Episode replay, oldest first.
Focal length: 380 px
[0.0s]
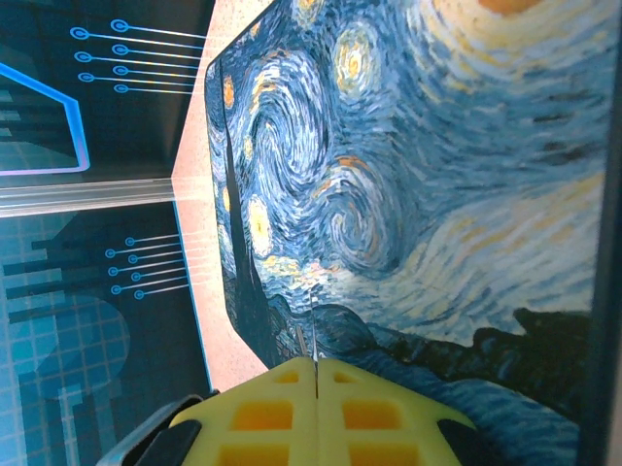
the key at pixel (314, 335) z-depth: 4 inches.
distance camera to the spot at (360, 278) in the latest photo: 3 inches.
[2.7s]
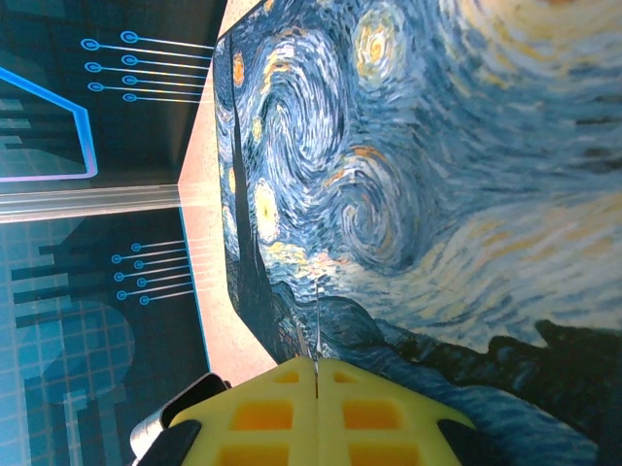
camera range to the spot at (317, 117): 4 inches.
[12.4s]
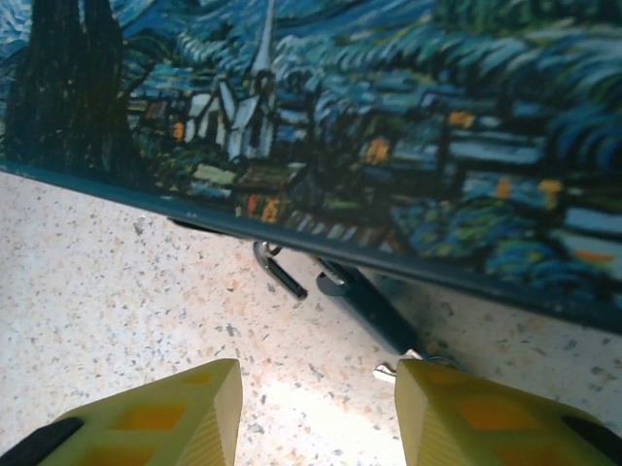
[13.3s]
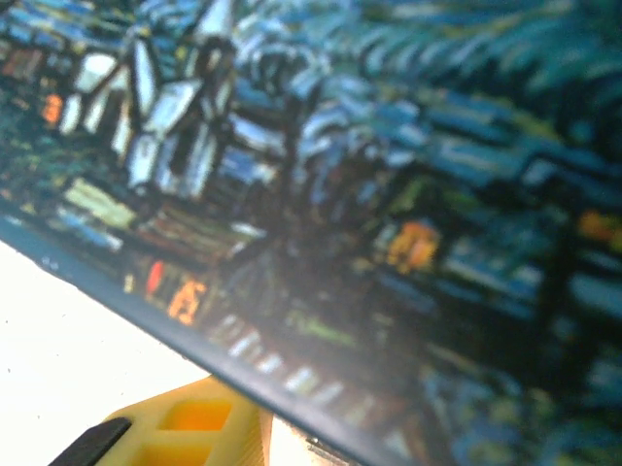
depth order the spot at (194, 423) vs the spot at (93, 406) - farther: The spot at (93, 406).
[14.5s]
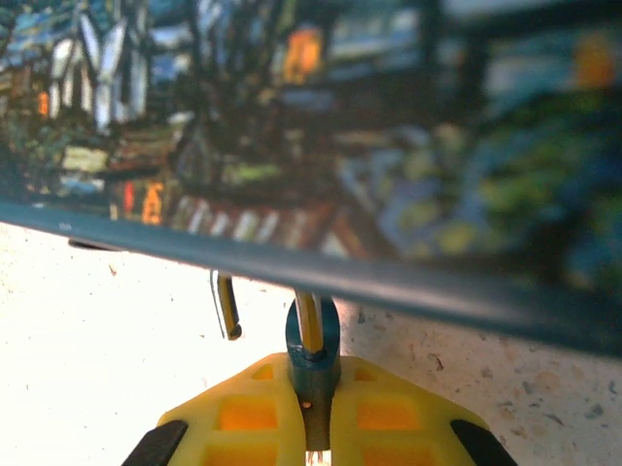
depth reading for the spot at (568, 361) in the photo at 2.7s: 2 inches.
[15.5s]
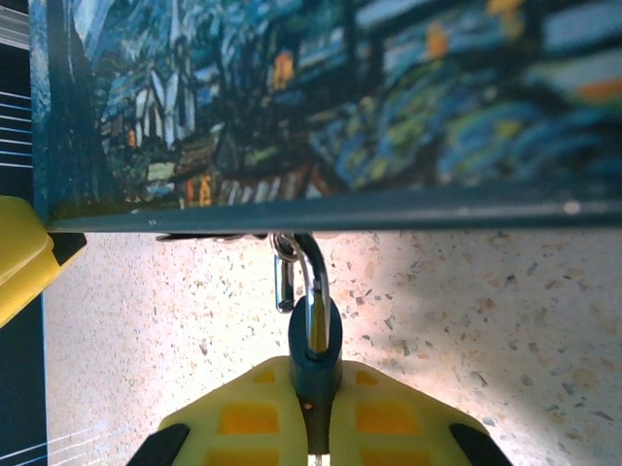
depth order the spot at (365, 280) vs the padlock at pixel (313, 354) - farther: The spot at (365, 280).
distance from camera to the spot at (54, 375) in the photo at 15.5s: 19 inches.
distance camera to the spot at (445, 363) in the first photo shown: 3 inches.
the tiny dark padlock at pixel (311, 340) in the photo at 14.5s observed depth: 3 inches.
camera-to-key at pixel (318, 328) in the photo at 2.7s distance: 4 inches.
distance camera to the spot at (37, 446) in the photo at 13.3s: 5 inches.
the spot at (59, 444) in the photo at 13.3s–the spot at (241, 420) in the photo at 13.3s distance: 4 inches.
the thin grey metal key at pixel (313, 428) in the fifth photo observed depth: 3 inches.
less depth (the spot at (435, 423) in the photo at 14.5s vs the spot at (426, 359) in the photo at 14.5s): The spot at (435, 423) in the photo at 14.5s.
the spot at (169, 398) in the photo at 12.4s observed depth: 3 inches.
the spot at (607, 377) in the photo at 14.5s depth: 3 inches.
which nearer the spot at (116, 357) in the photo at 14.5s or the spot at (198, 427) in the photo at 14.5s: The spot at (198, 427) in the photo at 14.5s.
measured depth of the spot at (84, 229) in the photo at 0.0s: 29 inches.
